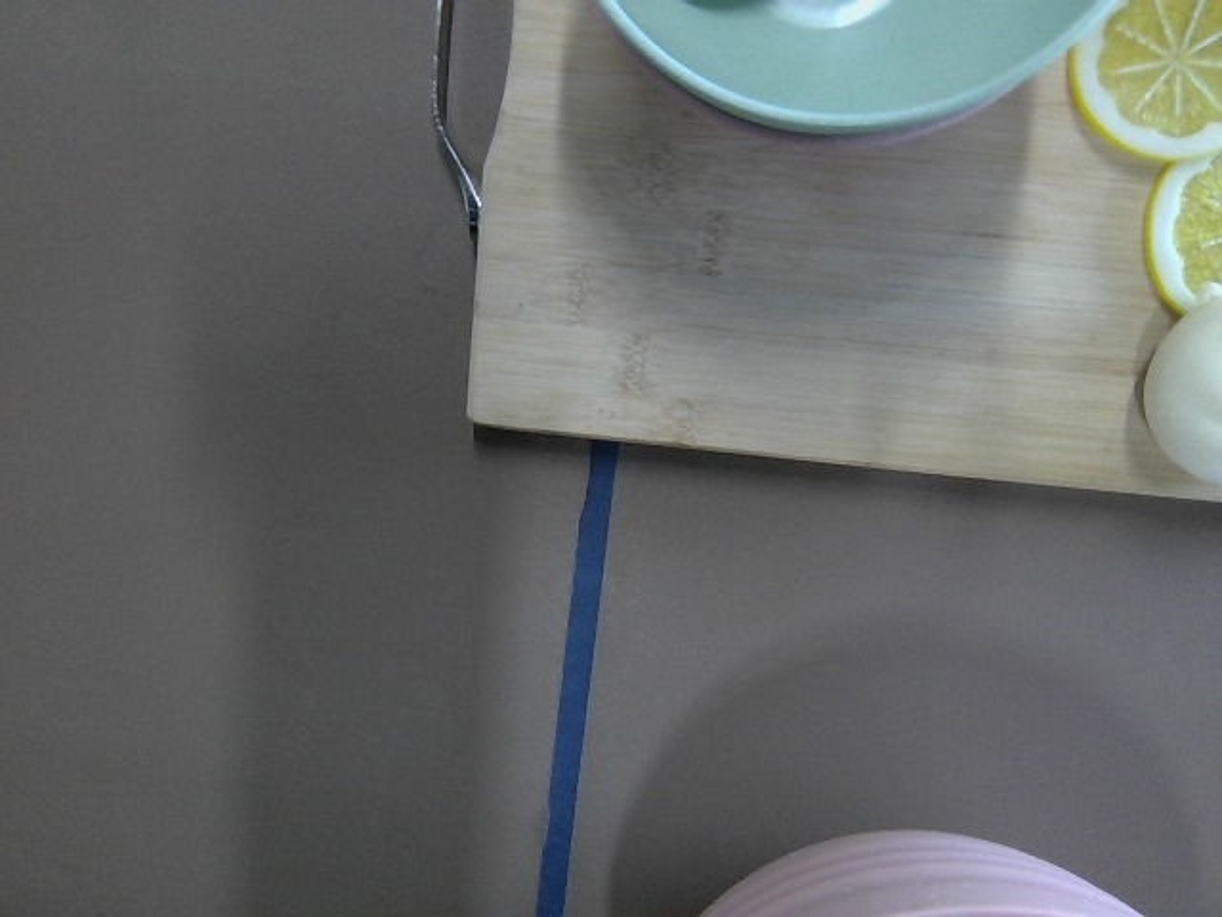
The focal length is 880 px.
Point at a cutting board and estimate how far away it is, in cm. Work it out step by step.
Position in the image: (802, 306)
Edges: (486, 209), (1147, 277)
Span in the image = sqrt((1147 - 486)^2 + (277 - 209)^2) = 664 px
Actual span: about 20.1 cm
Distance = focal length * actual span / span in the image = 880 * 20.1 / 664 = 26.6 cm
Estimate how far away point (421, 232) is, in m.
0.285
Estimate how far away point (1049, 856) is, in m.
0.304
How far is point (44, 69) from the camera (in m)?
0.283
